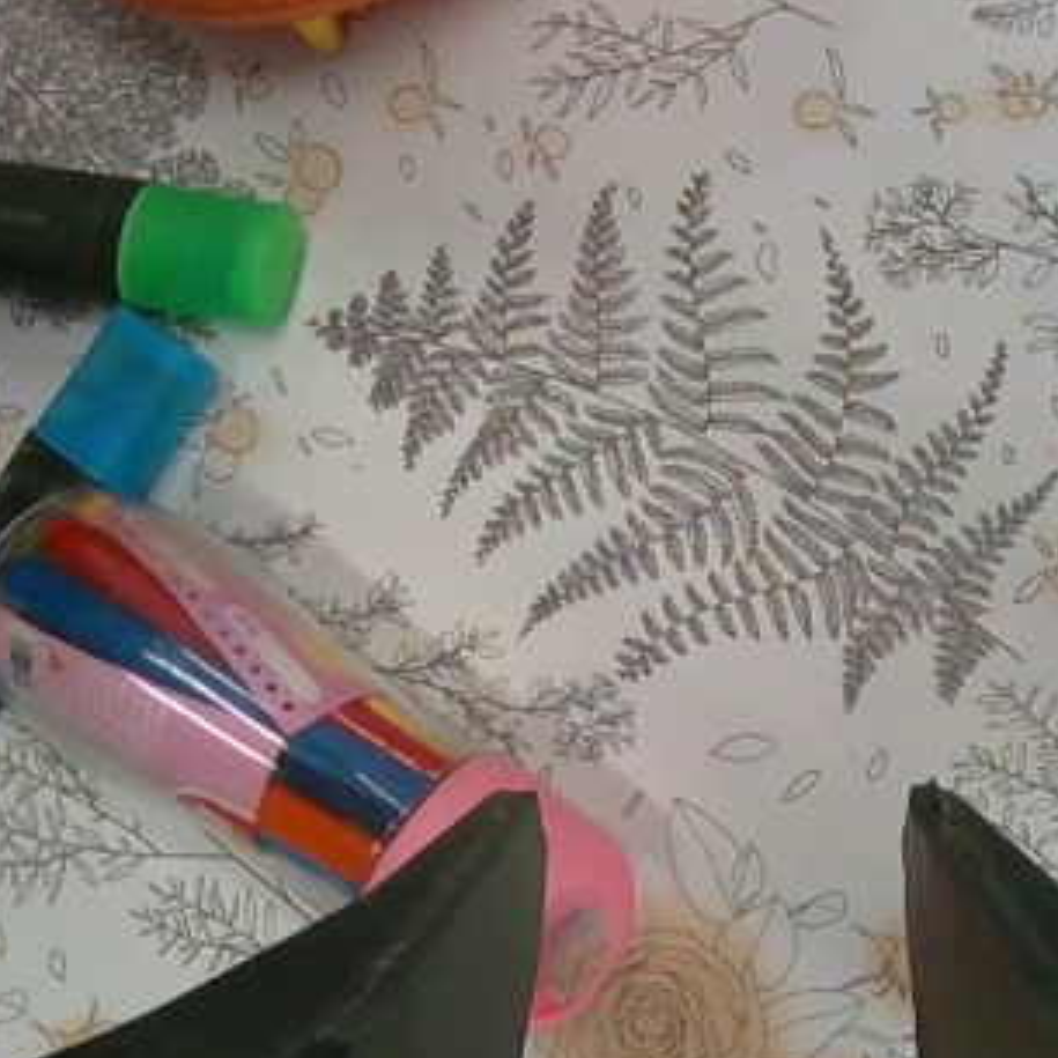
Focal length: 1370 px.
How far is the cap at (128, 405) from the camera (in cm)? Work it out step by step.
Real span ≈ 2.8 cm
Edges: (73, 368), (180, 440)
Span in the image = √((180 − 73)² + (440 − 368)²) = 129 px
Distance = focal length × real span / span in the image = 1370 × 2.8 / 129 = 29.7 cm
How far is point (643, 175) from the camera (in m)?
0.285
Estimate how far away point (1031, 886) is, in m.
0.111
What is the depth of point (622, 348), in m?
0.281
